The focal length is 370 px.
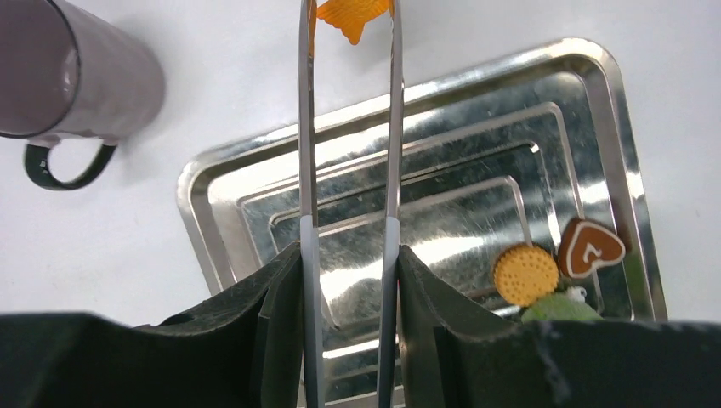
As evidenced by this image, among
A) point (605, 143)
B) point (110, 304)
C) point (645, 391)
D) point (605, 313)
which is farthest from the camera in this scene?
point (110, 304)

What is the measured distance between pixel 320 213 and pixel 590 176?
211 millimetres

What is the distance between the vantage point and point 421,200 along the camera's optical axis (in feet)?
0.96

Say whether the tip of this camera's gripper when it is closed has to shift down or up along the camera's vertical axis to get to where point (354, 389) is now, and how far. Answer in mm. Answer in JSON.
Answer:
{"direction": "down", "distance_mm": 143}

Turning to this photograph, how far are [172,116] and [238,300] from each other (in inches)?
10.37

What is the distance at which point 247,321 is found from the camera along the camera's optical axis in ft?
0.23

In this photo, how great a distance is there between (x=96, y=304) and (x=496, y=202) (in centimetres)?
35.8

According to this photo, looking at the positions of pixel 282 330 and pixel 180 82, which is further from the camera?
pixel 180 82

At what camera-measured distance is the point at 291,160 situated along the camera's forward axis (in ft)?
0.96

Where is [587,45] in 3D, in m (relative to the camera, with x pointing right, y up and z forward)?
(0.158, 0.116, 0.260)

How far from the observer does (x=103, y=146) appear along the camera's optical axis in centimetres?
28.2

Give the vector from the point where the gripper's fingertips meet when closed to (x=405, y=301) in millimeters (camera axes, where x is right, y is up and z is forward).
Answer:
(16, -10, -45)

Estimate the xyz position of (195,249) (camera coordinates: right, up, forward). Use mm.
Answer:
(-140, -34, 302)

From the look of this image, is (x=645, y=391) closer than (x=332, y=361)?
Yes

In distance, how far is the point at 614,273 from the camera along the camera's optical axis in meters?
0.29

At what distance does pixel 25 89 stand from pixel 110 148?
0.06 metres

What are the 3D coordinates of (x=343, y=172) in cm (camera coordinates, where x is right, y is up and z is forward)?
(-1.8, 2.8, 29.3)

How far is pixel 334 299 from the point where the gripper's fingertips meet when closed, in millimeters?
174

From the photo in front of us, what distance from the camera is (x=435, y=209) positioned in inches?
11.53

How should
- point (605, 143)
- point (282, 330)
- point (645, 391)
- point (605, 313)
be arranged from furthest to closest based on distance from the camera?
1. point (605, 313)
2. point (605, 143)
3. point (282, 330)
4. point (645, 391)

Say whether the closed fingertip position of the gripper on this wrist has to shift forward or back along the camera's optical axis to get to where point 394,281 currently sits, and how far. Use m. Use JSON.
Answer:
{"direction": "back", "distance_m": 0.027}

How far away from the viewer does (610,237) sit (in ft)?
0.92

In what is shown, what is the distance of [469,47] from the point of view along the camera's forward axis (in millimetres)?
274

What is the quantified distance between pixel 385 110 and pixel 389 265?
179mm

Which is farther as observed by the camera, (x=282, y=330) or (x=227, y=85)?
(x=227, y=85)

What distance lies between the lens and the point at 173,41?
287 millimetres

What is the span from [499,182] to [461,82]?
8.1 cm
